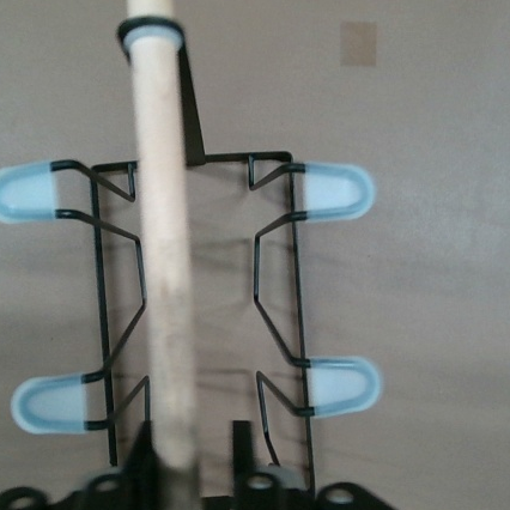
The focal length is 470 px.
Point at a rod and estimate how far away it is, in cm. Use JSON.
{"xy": [153, 52], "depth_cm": 12.9}
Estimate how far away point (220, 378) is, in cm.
30.7
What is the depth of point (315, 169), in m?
0.159
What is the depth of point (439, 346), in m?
0.306
